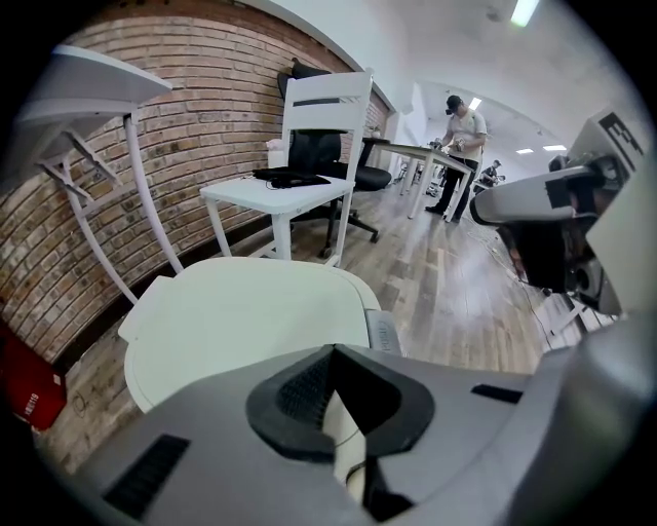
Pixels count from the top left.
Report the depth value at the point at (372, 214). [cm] 148.6
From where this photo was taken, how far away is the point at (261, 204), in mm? 274
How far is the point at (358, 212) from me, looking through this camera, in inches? 57.7
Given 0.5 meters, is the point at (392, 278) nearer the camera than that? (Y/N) N
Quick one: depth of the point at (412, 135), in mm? 3219
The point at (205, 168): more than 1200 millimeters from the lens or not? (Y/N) N
